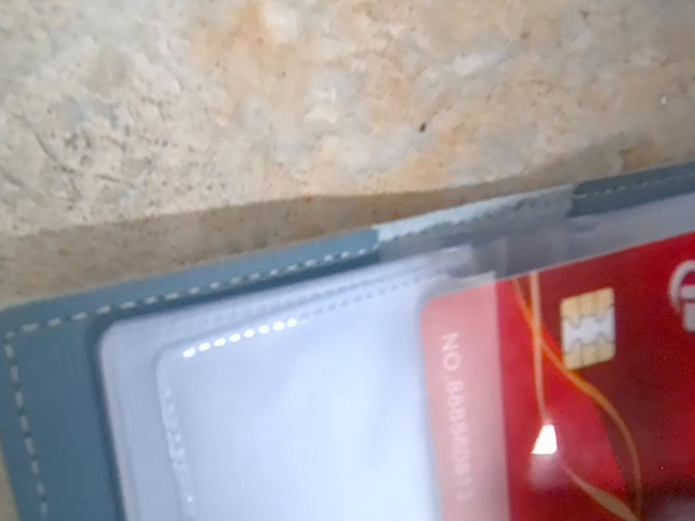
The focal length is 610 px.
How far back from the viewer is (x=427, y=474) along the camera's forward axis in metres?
0.10

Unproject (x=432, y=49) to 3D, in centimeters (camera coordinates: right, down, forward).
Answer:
(1.2, -3.1, 10.9)

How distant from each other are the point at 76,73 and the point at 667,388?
0.10m

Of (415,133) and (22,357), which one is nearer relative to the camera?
(22,357)

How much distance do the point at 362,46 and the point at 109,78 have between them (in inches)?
1.59

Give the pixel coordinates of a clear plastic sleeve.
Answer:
(296, 486)

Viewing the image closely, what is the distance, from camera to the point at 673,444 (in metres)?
0.11

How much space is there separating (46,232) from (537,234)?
0.268ft

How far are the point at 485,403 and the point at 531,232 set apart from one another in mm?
31

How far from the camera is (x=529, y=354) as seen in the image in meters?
0.10

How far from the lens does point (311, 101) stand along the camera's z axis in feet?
0.32

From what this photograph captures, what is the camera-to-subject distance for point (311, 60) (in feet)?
0.32

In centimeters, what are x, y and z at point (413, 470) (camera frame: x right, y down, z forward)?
(1.0, 3.3, 9.9)

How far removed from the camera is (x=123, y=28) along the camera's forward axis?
0.08 meters

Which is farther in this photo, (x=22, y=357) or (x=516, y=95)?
(x=516, y=95)

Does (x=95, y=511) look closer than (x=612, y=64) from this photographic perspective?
Yes

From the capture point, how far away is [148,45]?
3.34 inches

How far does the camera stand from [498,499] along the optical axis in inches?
4.05

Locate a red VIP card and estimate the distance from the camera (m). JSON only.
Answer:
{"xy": [615, 449], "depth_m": 0.107}
